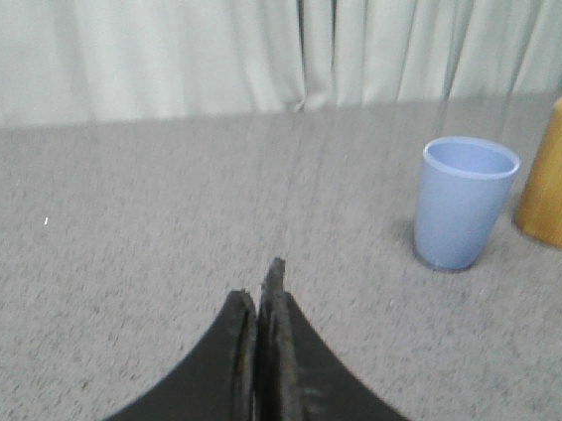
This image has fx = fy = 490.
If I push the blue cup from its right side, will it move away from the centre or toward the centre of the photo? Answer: toward the centre
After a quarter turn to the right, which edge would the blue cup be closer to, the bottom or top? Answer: bottom
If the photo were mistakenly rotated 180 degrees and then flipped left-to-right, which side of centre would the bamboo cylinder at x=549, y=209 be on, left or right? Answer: right
